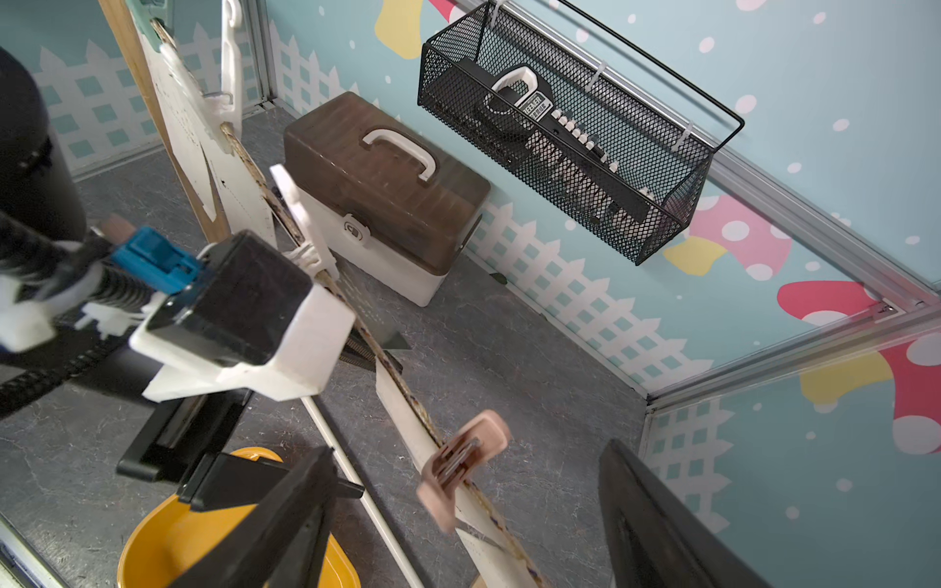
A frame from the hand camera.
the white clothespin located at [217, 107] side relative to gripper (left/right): left
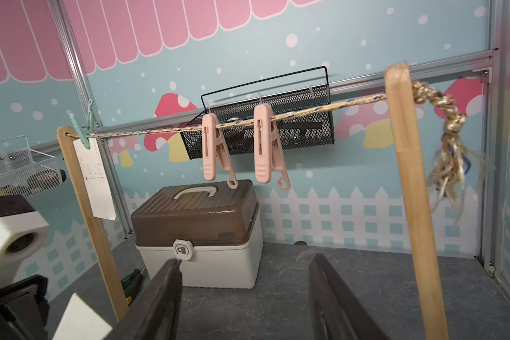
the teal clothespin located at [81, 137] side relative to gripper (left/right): left
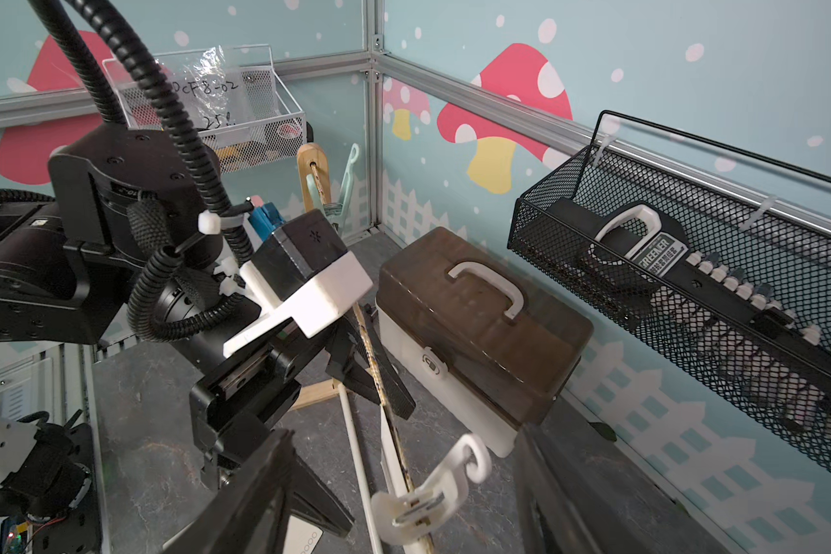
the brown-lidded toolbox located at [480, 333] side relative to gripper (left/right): right
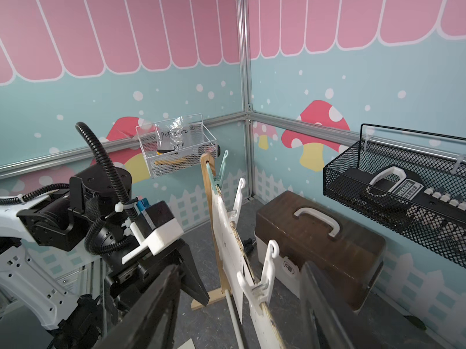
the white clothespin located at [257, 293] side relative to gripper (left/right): right
